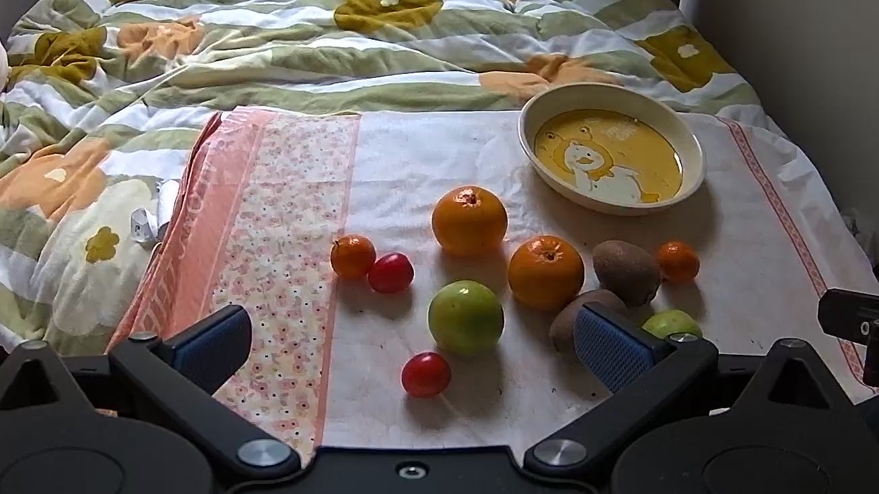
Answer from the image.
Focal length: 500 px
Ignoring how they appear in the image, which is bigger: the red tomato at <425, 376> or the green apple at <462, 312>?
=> green apple
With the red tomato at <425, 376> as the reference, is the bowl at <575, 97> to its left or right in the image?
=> right
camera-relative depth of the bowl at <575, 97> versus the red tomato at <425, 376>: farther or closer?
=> farther
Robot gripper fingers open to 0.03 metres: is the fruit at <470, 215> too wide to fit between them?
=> Yep.
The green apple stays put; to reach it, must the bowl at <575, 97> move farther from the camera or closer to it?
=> closer
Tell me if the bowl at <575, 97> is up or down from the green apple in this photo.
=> up
